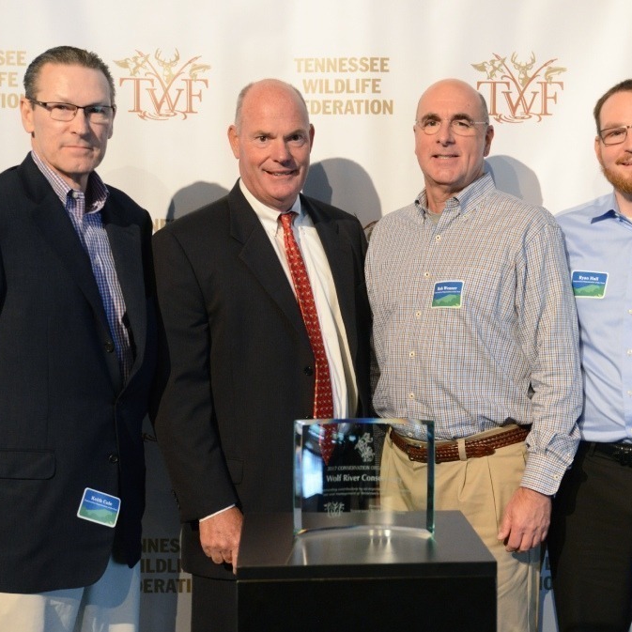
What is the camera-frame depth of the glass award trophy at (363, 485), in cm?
150.4
